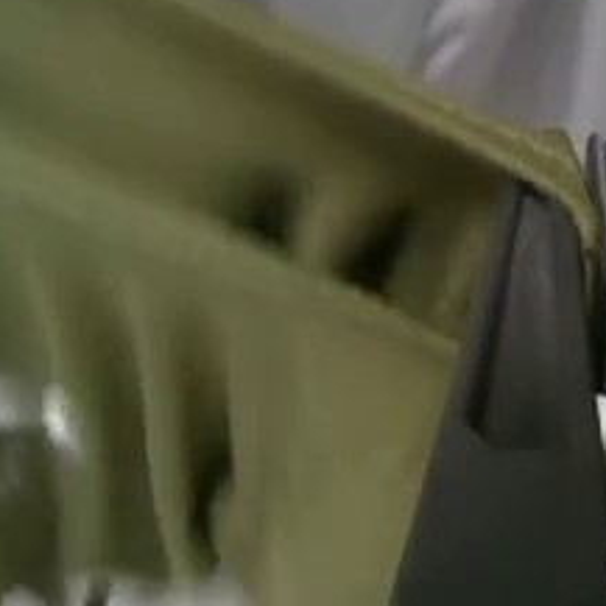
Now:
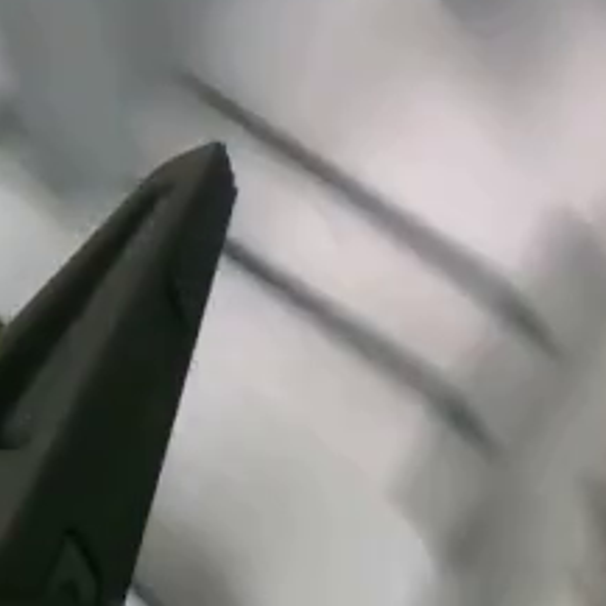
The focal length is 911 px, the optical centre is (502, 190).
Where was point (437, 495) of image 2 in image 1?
out of view
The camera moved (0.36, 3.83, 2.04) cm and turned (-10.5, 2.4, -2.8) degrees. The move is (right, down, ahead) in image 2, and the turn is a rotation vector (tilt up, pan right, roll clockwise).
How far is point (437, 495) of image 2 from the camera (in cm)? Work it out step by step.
Match in image 1: out of view, so can't triangulate
Estimated depth ≈ 98.2 cm
